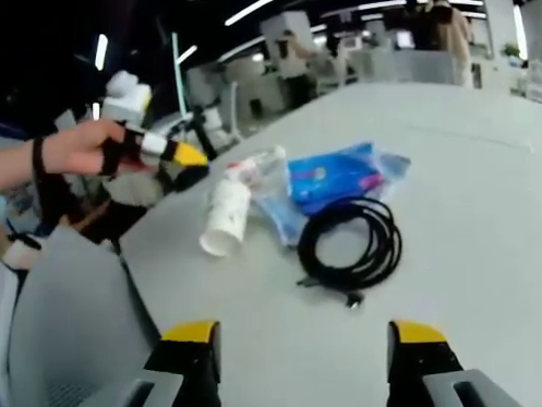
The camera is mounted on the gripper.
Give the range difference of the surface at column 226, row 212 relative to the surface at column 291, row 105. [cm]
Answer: -300.3
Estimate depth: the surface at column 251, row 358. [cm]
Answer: 16.6
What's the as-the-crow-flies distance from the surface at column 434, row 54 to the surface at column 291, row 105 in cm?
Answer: 272.3
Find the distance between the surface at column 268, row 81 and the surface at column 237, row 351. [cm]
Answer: 410.5
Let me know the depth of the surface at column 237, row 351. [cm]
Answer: 17.6
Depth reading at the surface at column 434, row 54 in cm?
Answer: 69.9
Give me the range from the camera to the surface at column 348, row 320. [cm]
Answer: 16.6
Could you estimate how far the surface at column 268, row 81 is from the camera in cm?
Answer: 361.4
